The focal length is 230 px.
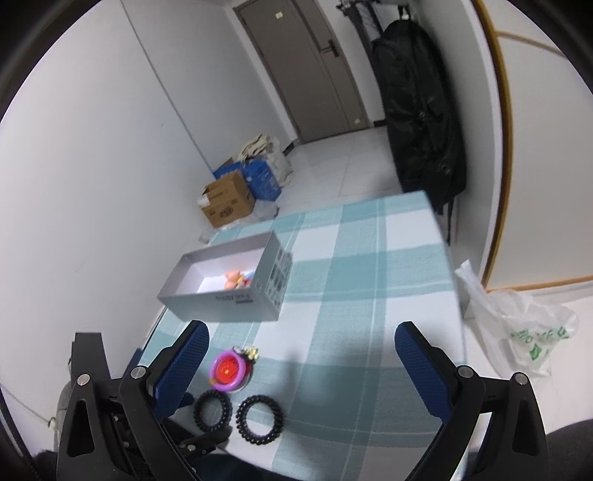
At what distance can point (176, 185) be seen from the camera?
110.9cm

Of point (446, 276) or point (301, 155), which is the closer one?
point (446, 276)

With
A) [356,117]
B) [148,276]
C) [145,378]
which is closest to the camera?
[145,378]

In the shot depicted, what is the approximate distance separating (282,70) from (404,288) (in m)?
2.629

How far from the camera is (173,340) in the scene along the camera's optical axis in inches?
11.72

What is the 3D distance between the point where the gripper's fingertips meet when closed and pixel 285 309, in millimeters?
145

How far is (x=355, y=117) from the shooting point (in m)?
2.081

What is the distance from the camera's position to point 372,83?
1733 mm

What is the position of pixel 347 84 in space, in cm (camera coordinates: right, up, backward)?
(45.0, 177.4, -181.9)

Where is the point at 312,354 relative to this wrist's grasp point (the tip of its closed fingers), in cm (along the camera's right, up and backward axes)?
(0.8, -6.0, -8.2)

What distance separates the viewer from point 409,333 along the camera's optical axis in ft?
0.300

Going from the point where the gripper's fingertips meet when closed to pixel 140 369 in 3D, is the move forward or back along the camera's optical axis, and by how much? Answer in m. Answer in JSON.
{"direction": "back", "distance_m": 0.068}

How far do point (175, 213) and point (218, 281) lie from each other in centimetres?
97.4

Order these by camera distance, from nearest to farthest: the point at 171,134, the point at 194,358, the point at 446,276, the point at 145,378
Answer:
the point at 145,378 → the point at 194,358 → the point at 446,276 → the point at 171,134

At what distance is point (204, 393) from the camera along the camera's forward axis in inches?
8.09

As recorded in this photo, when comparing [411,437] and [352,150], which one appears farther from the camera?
[352,150]

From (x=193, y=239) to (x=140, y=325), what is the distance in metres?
0.576

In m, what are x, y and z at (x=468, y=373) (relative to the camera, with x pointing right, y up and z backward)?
(0.060, -0.042, -0.058)

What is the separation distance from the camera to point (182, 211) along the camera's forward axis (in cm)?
115.5

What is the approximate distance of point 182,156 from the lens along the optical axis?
1134 mm

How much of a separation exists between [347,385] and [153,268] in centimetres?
113.0

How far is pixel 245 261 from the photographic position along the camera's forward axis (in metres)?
0.337

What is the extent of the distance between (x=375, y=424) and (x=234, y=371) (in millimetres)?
150

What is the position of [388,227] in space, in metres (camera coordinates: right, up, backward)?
(0.119, 0.041, -0.303)

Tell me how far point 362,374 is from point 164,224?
3.937ft

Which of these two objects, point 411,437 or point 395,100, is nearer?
point 411,437

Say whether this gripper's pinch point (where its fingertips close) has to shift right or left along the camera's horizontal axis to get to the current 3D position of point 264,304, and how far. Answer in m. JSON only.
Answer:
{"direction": "left", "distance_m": 0.043}
